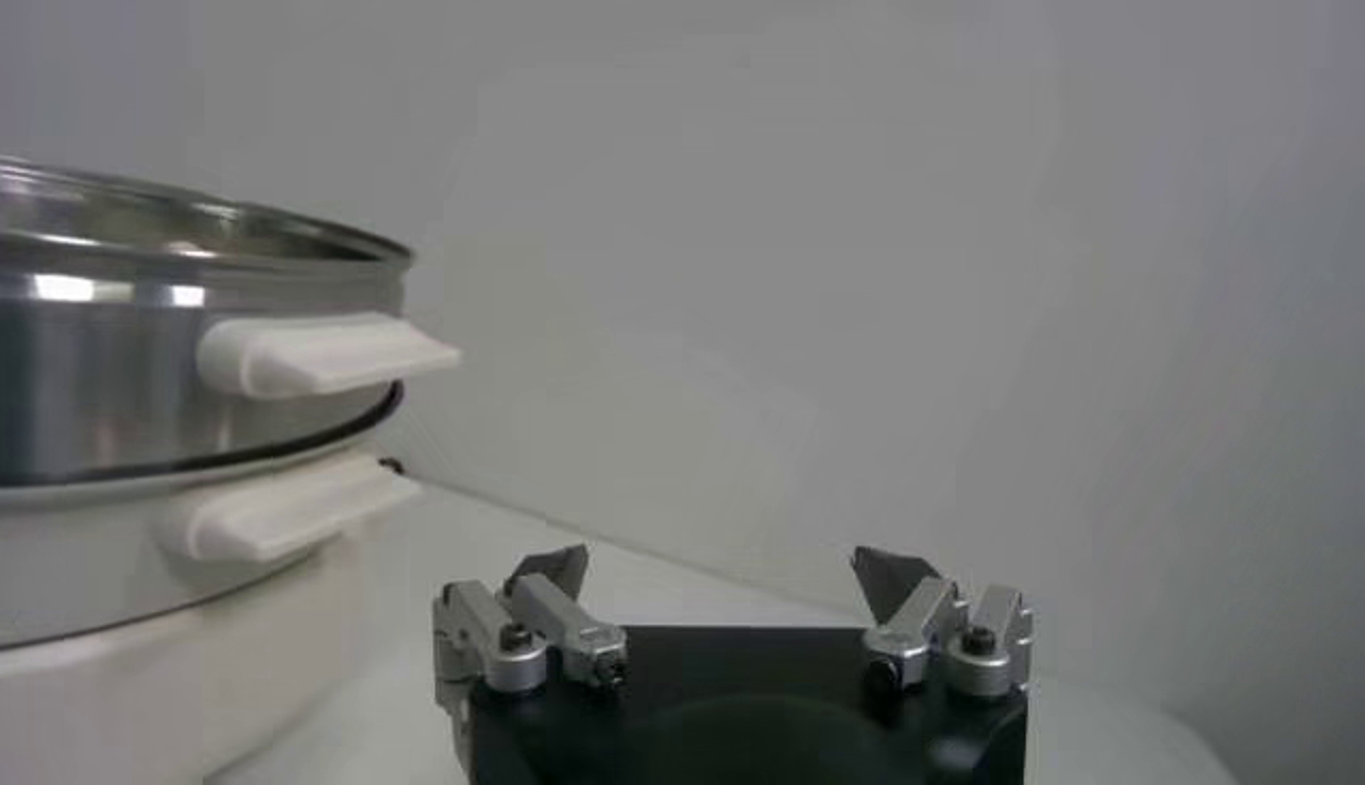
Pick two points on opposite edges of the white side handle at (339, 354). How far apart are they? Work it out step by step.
Actual size ≈ 9.5 cm
Opposite edges: (197, 362), (457, 349)
Size in the image = √((457 − 197)² + (362 − 349)²) = 260 px
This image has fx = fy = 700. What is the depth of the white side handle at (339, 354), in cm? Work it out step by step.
Depth = focal length × actual size ÷ size in the image = 700 × 9.5 ÷ 260 = 25.6 cm
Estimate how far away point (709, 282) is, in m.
0.539
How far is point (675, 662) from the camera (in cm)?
15.3
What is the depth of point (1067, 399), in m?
0.489
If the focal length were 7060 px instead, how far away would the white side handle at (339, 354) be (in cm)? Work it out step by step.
Depth = focal length × actual size ÷ size in the image = 7060 × 9.5 ÷ 260 = 258.0 cm
